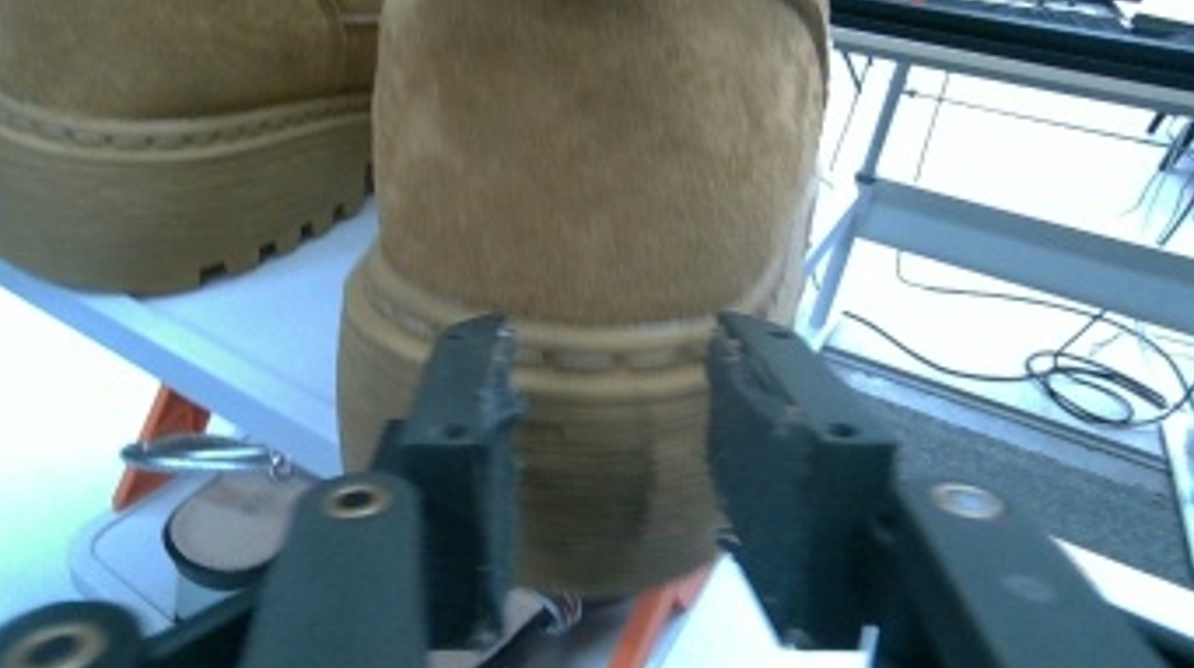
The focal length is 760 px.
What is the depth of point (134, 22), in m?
0.18
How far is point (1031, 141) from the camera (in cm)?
162.0
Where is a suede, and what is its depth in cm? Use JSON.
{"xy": [173, 15], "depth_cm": 18.4}
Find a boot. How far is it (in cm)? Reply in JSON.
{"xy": [604, 50], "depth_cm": 11.4}
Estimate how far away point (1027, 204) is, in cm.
165.3
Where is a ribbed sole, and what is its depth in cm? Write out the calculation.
Location: (141, 208)
Edge pixels: (162, 293), (168, 122)
Apparent size = sqrt((168 - 162)**2 + (293 - 122)**2) = 171 px
Real size ~ 4.6 cm
Distance = focal length * real size / apparent size = 760 * 4.6 / 171 = 20.4 cm
